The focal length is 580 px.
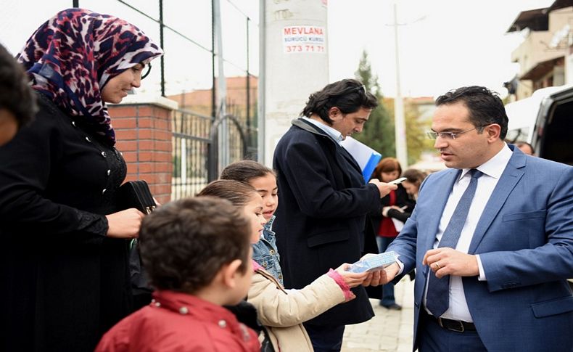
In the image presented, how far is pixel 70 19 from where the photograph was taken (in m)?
2.16

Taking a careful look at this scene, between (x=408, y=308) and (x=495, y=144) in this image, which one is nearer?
(x=495, y=144)

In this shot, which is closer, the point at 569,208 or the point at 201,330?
the point at 201,330

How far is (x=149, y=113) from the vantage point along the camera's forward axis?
5137 millimetres

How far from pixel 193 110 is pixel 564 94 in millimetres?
5762

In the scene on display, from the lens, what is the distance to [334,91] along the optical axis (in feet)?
11.9

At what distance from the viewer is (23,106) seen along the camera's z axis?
1179 mm

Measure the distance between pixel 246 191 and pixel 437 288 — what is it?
36.1 inches

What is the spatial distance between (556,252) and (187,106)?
8074 millimetres

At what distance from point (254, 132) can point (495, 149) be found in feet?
25.8

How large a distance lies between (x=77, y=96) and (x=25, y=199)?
17.3 inches

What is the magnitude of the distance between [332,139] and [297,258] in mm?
743

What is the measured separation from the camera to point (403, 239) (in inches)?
117

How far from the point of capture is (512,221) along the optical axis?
2.35 meters

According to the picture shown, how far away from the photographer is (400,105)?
70.2ft

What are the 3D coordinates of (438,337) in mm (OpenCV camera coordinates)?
(675, 718, 2578)

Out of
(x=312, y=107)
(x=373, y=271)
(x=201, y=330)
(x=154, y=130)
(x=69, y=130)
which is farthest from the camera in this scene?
(x=154, y=130)

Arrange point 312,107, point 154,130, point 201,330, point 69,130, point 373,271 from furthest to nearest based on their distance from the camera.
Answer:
point 154,130, point 312,107, point 373,271, point 69,130, point 201,330

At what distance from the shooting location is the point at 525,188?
238 cm

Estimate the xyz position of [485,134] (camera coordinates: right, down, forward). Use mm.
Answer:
(879, -183, 2564)

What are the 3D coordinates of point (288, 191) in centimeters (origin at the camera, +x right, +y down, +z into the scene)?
(1, 10, 351)

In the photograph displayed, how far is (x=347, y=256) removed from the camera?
343 centimetres

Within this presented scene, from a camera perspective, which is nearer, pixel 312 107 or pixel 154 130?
pixel 312 107
